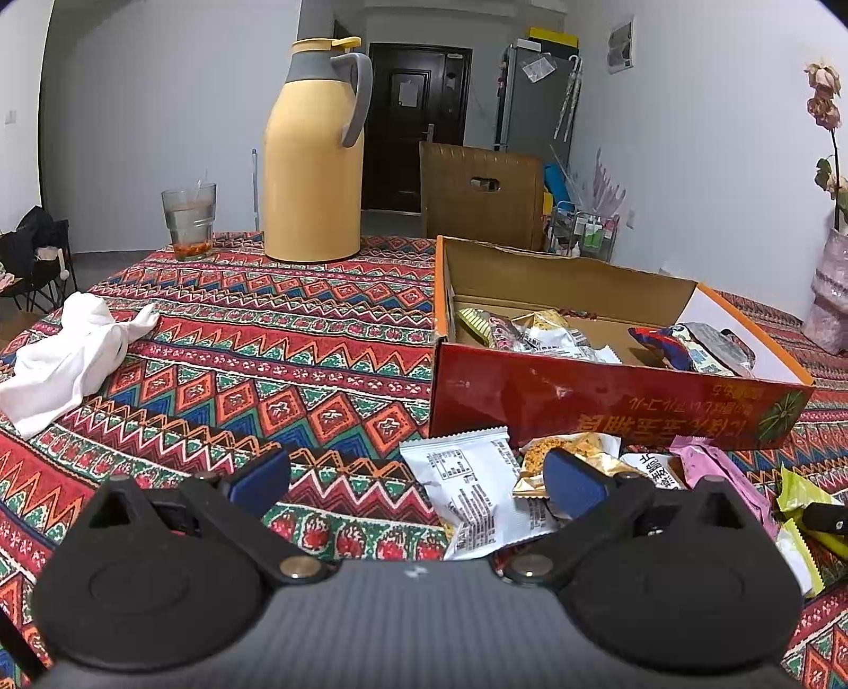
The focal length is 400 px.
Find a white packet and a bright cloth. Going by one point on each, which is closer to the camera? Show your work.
White packet: at (472, 493), depth ≈ 16.9 cm
Bright cloth: at (81, 352), depth ≈ 22.2 cm
Depths: 16.9 < 22.2
Answer: white packet
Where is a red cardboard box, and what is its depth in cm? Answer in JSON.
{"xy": [610, 395], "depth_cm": 20.5}
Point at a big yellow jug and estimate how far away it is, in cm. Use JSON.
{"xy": [313, 164], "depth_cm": 43.7}
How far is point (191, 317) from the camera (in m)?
0.343
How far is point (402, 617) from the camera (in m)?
0.048
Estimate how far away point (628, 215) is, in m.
1.699
